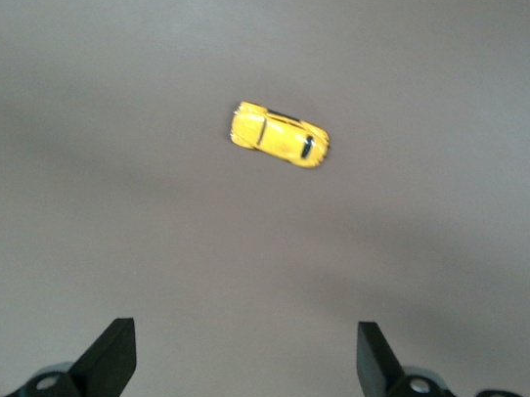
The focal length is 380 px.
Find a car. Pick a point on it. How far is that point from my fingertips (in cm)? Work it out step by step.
Where the fingertips would meet: at (249, 329), depth ≈ 16.4 cm
Car: at (280, 136), depth ≈ 39.4 cm
Forward = object depth − fingertip depth = 39.4 − 16.4 = 23.0 cm
Right of the fingertips ≈ 1.7 cm
Down from the fingertips ≈ -11.7 cm
Distance = √(forward² + right² + down²) = √(23.0² + 1.7² + (-11.7)²) = 25.9 cm
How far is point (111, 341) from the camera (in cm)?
12.9
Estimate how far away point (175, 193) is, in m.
0.453
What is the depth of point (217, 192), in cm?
44.7
